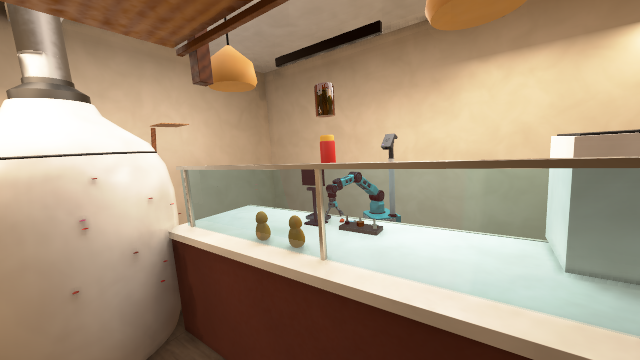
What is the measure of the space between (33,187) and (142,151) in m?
0.663

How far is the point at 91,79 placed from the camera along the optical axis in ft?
9.878

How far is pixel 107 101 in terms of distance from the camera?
3.141 m

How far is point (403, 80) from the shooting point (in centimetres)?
369.8

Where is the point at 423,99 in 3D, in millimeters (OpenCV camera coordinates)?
(1516, -1179, 3580)

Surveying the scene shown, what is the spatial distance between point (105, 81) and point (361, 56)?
142.38 inches

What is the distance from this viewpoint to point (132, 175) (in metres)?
1.795

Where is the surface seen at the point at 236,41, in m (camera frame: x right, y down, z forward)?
(-1.262, -2.093, 3.694)

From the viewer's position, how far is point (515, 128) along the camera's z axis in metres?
3.038

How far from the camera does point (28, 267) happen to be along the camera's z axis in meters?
1.407

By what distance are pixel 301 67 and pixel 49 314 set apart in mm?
4580

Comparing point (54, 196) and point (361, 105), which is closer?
point (54, 196)

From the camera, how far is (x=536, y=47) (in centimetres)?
282.7

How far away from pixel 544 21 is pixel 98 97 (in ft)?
17.641

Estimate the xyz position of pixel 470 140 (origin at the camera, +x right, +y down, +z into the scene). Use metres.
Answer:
(2.047, -0.537, 3.324)

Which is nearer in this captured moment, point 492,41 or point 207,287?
point 207,287

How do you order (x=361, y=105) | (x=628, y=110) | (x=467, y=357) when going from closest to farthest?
(x=467, y=357) < (x=628, y=110) < (x=361, y=105)

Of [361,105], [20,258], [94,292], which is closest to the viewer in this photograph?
[20,258]

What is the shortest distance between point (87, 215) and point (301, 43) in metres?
3.577

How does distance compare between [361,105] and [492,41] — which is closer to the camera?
[492,41]

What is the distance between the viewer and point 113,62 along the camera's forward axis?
3182 mm

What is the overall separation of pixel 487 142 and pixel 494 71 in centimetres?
88.3

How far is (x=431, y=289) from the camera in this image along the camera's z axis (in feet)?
3.382
